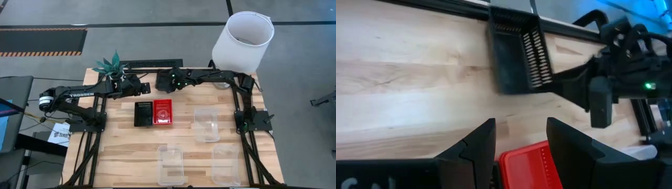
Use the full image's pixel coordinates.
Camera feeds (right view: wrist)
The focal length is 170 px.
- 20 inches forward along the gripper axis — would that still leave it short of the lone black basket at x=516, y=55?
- No
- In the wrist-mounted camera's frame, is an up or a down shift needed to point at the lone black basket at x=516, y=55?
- Go up.
